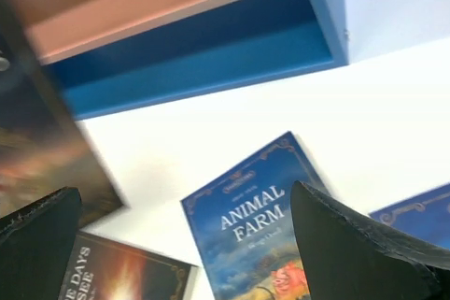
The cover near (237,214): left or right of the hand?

My answer: right.

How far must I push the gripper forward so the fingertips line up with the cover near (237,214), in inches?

4.1 in.

